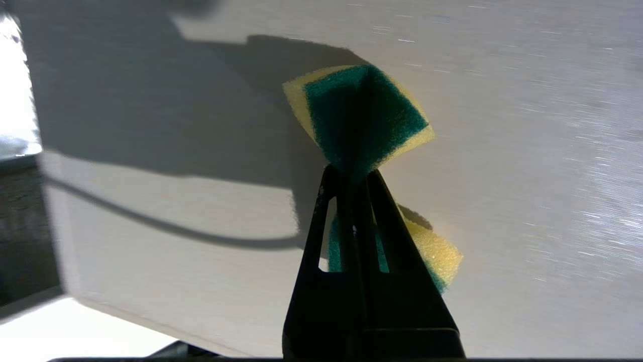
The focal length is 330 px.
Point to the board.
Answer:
[503,151]

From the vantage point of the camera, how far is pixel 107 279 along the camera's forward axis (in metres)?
0.21

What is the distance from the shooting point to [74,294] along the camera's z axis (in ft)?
0.74

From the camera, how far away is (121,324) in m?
0.26

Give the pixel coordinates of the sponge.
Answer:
(362,115)

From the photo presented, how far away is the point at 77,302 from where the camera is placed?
22.9cm

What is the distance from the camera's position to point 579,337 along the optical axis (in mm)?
150
